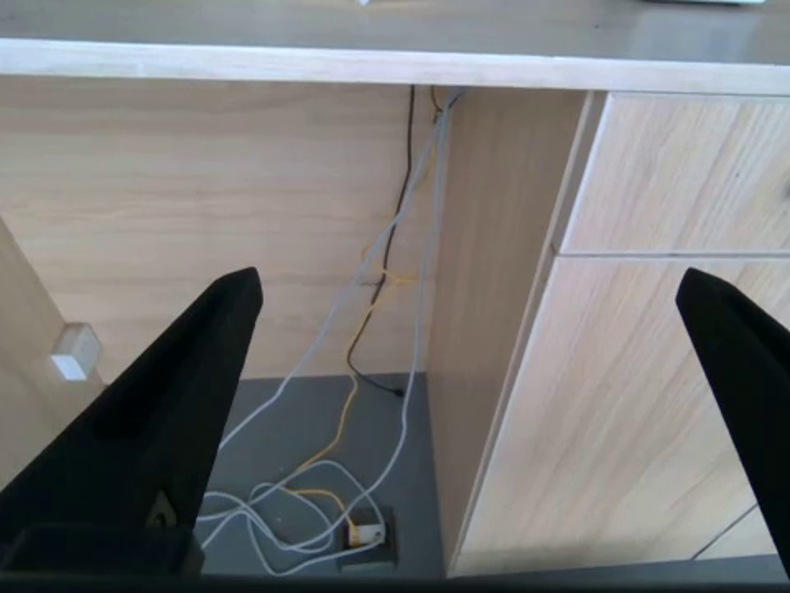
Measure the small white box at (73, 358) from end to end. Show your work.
True size ≈ 10.4 cm
Endpoints: (64, 379), (88, 327)
Apparent size = sqrt((88 - 64)^2 + (379 - 327)^2) = 57 px
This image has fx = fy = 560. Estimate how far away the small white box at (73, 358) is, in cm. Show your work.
Distance = focal length * true size / apparent size = 560 * 10.4 / 57 = 102.2 cm
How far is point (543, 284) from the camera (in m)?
0.423
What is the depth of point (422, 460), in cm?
114.6
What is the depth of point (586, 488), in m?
0.706
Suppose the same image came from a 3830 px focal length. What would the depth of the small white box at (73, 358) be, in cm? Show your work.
Distance = focal length * true size / apparent size = 3830 * 10.4 / 57 = 698.8 cm
